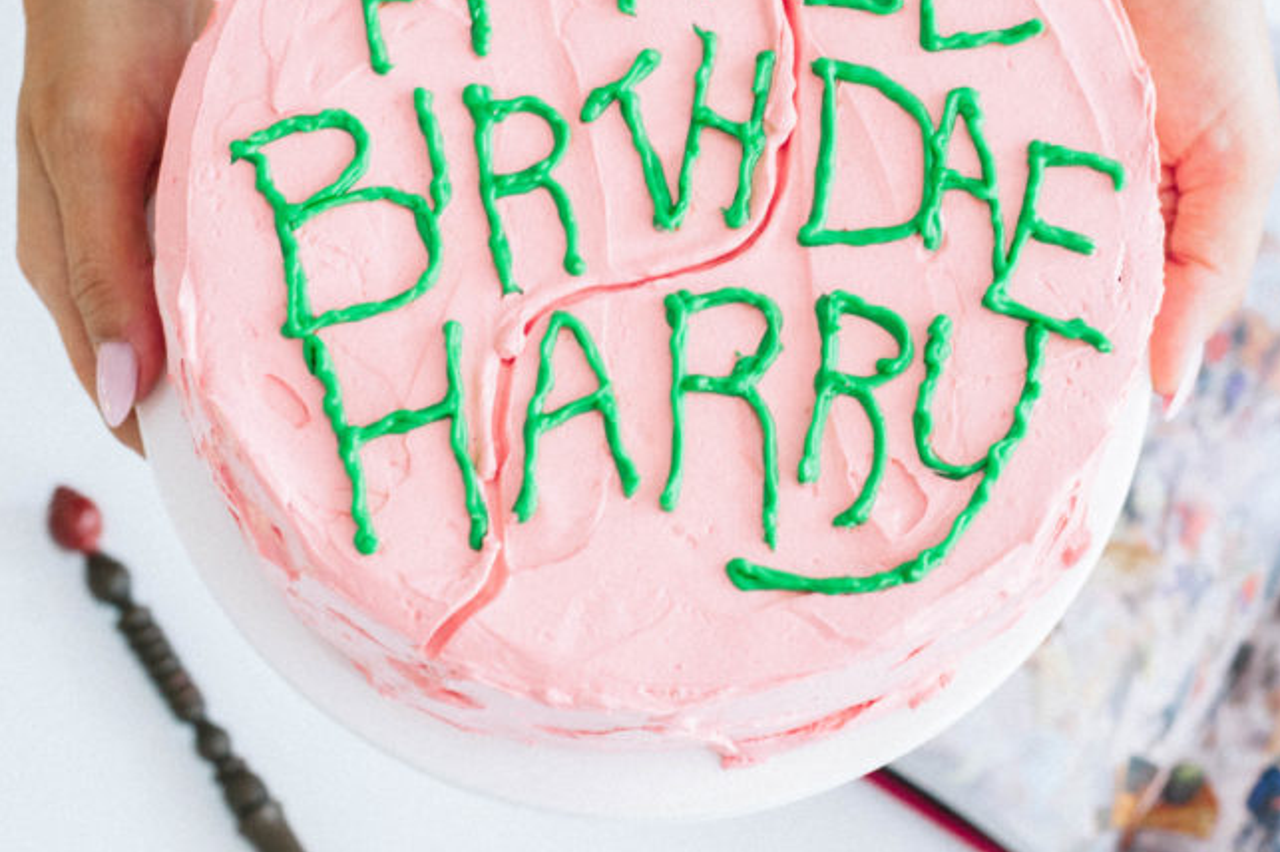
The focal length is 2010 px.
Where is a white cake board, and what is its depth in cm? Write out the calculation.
Location: (572, 759)
Endpoints: (245, 636), (988, 693)
Size in pixels = sqrt((988 - 245)^2 + (693 - 636)^2) = 745 px
Actual size: about 17.2 cm
Depth = focal length * actual size / size in pixels = 2010 * 17.2 / 745 = 46.4 cm
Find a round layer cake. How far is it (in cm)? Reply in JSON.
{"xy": [661, 249], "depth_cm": 45.3}
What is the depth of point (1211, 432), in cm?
64.1
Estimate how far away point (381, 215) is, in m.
0.455
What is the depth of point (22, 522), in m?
0.650
